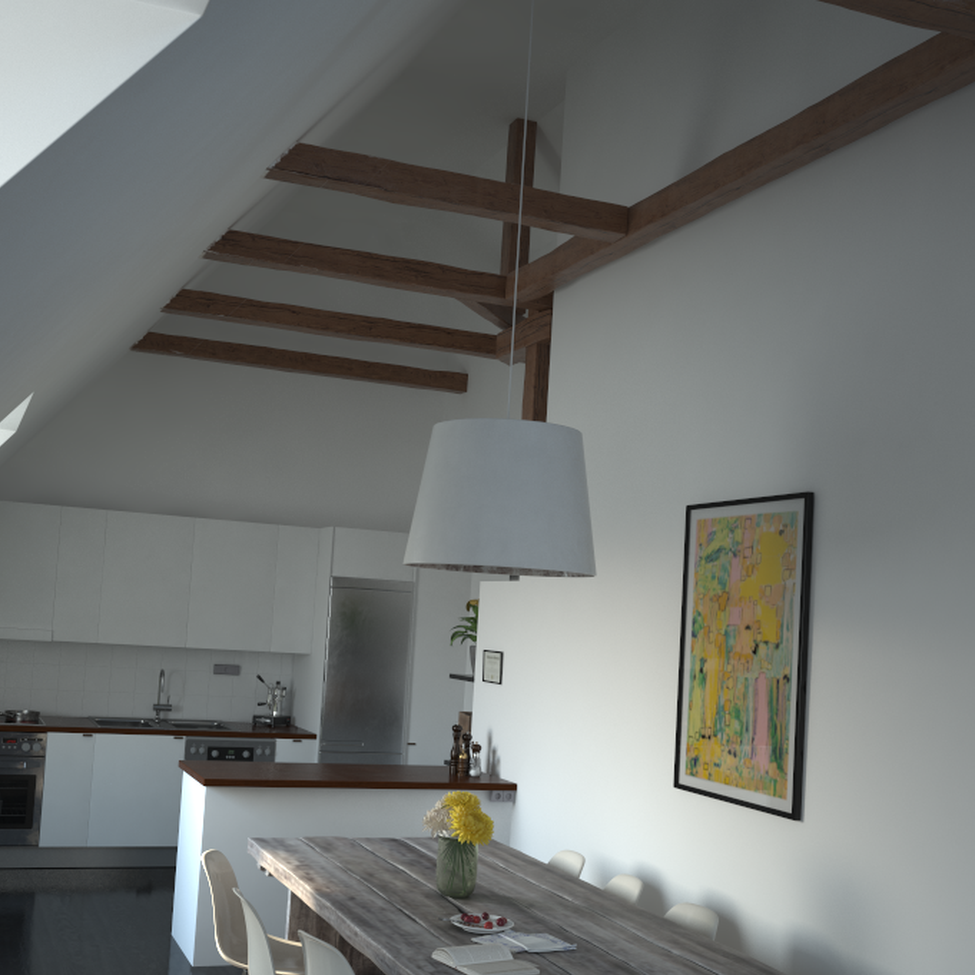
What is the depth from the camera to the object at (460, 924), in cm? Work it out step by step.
Opposite edges: (449, 919), (498, 925)
Real size across the view ≈ 15.6 cm
Size in pixels = √((498 − 449)² + (925 − 919)²) = 49 px
Focal length ≈ 1270 px
Depth = focal length × real size / size in pixels = 1270 × 15.6 / 49 = 404.3 cm
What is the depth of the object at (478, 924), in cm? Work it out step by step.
Opposite edges: (450, 921), (513, 921)
Real size across the view ≈ 20.4 cm
Size in pixels = 513 − 450 = 63 px
Depth = focal length × real size / size in pixels = 1270 × 20.4 / 63 = 411.2 cm
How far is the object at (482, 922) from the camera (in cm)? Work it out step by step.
Opposite edges: (451, 922), (512, 922)
Real size across the view ≈ 19.5 cm
Size in pixels = 512 − 451 = 61 px
Depth = focal length × real size / size in pixels = 1270 × 19.5 / 61 = 406.0 cm
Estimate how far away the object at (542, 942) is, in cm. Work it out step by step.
Opposite edges: (501, 941), (574, 944)
Real size across the view ≈ 22.7 cm
Size in pixels = √((574 − 501)² + (944 − 941)²) = 73 px
Depth = focal length × real size / size in pixels = 1270 × 22.7 / 73 = 394.9 cm
